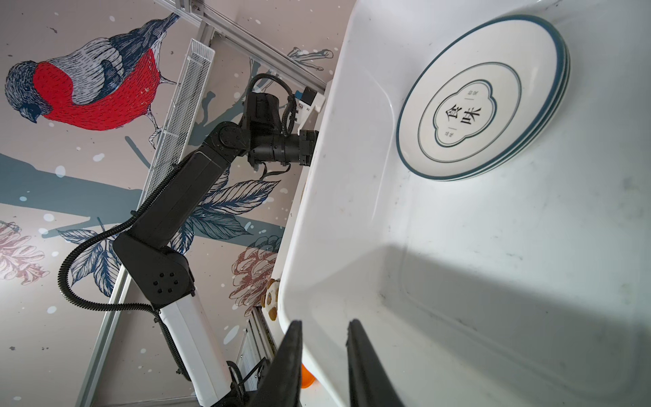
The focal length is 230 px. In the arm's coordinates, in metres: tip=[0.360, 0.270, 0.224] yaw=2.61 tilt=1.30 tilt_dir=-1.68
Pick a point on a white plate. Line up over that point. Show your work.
White plate: pixel (482, 102)
Where the gripper would land: (524, 347)
Error right in the image ≈ 0.063 m (measured parallel to the ground, though from here the point appears left of the landing spot)
Error up in the image ≈ 0.219 m
Image right, in the arm's axes = (cos(yaw), sin(yaw)) = (cos(2.61), sin(2.61)) = (-0.862, 0.507)
Image up, in the arm's axes = (-sin(yaw), cos(yaw)) = (-0.507, -0.862)
Move = error right × image right + error up × image up = 0.063 × (-0.862, 0.507) + 0.219 × (-0.507, -0.862) = (-0.165, -0.157) m
Goal = tip + move = (0.360, 0.270) + (-0.165, -0.157) = (0.195, 0.113) m
Length of the move = √((-0.165)² + (-0.157)²) = 0.228 m
Lined up before moving (within 0.02 m)? 0.228 ≥ 0.02, so no
